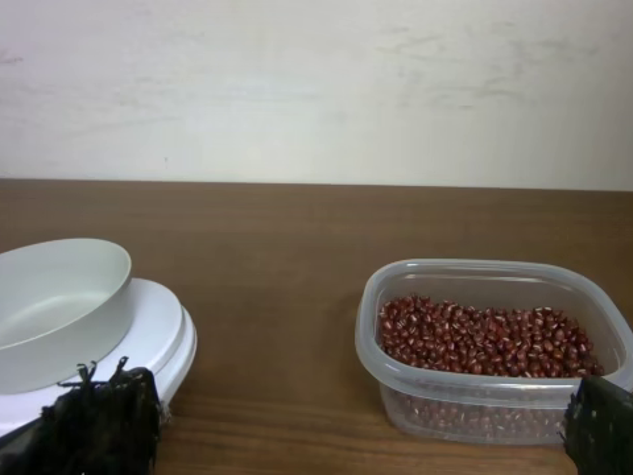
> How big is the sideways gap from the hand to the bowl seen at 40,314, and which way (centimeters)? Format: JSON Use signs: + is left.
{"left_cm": 24.6}
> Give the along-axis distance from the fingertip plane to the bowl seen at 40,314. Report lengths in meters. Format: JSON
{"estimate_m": 0.189}
